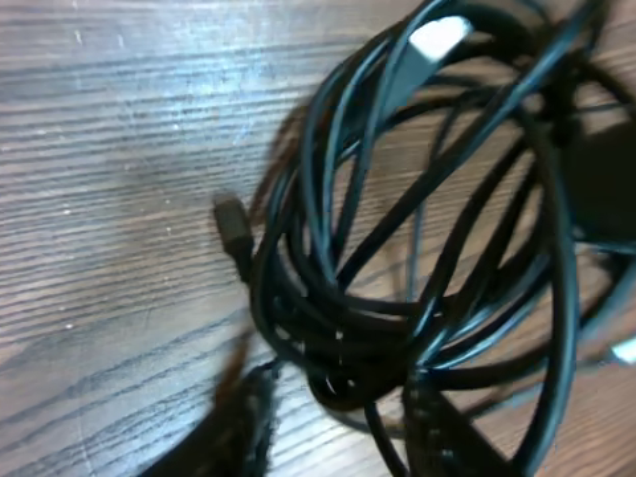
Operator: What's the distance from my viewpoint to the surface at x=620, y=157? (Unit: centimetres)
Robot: Approximately 7.2 cm
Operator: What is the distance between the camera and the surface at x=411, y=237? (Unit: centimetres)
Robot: Approximately 19.7 cm
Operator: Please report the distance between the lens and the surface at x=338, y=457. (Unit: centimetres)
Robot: Approximately 20.1 cm
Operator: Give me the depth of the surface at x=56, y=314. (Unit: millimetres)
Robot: Approximately 158 mm
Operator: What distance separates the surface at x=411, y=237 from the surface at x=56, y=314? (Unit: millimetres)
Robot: Approximately 144 mm
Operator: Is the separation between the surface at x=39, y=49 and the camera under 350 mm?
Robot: Yes
